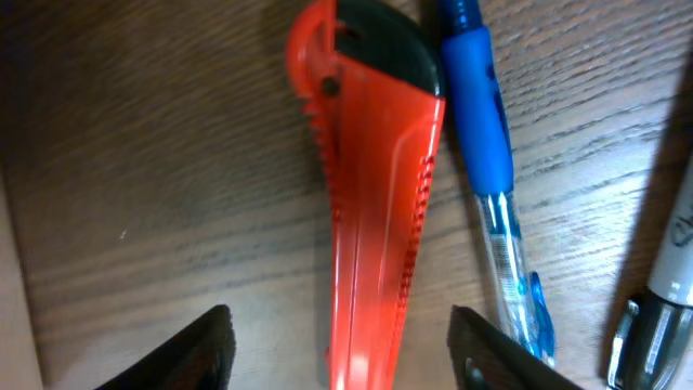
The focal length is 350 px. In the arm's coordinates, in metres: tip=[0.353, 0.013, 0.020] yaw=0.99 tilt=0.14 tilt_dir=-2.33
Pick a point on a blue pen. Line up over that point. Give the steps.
Blue pen: at (468, 55)
Going straight down, the gripper lands at: (349, 287)
Gap right in the picture ≈ 0.027 m
Gap up in the picture ≈ 0.067 m
Picture right, in the arm's axes = (cos(yaw), sin(yaw)) = (cos(0.99), sin(0.99)) = (0.549, 0.836)
Picture up, in the arm's axes = (-sin(yaw), cos(yaw)) = (-0.836, 0.549)
Move = gap right * picture right + gap up * picture up = 0.027 * (0.549, 0.836) + 0.067 * (-0.836, 0.549) = (-0.041, 0.059) m
Target = tip + move = (0.353, 0.013) + (-0.041, 0.059) = (0.312, 0.072) m
Length of the move = sqrt((-0.041)^2 + 0.059^2) = 0.072 m
Lined up already (within 0.02 m)? 0.072 >= 0.02, so no
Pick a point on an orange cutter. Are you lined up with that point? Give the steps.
Orange cutter: at (362, 57)
Going straight down, the gripper lands at: (349, 287)
Gap right in the picture ≈ 0.003 m
Gap up in the picture ≈ 0.067 m
Picture right, in the arm's axes = (cos(yaw), sin(yaw)) = (cos(0.99), sin(0.99)) = (0.549, 0.836)
Picture up, in the arm's axes = (-sin(yaw), cos(yaw)) = (-0.836, 0.549)
Move = gap right * picture right + gap up * picture up = 0.003 * (0.549, 0.836) + 0.067 * (-0.836, 0.549) = (-0.054, 0.039) m
Target = tip + move = (0.353, 0.013) + (-0.054, 0.039) = (0.299, 0.052) m
Length of the move = sqrt((-0.054)^2 + 0.039^2) = 0.067 m
Lined up (within 0.02 m)? 0.067 >= 0.02, so no
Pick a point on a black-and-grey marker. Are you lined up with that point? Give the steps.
Black-and-grey marker: at (653, 334)
Going straight down, the gripper lands at: (349, 287)
Gap right in the picture ≈ 0.092 m
Gap up in the picture ≈ -0.010 m
Picture right, in the arm's axes = (cos(yaw), sin(yaw)) = (cos(0.99), sin(0.99)) = (0.549, 0.836)
Picture up, in the arm's axes = (-sin(yaw), cos(yaw)) = (-0.836, 0.549)
Move = gap right * picture right + gap up * picture up = 0.092 * (0.549, 0.836) + (-0.010) * (-0.836, 0.549) = (0.059, 0.071) m
Target = tip + move = (0.353, 0.013) + (0.059, 0.071) = (0.412, 0.084) m
Length of the move = sqrt(0.059^2 + 0.071^2) = 0.092 m
Lined up (within 0.02 m)? 0.092 >= 0.02, so no
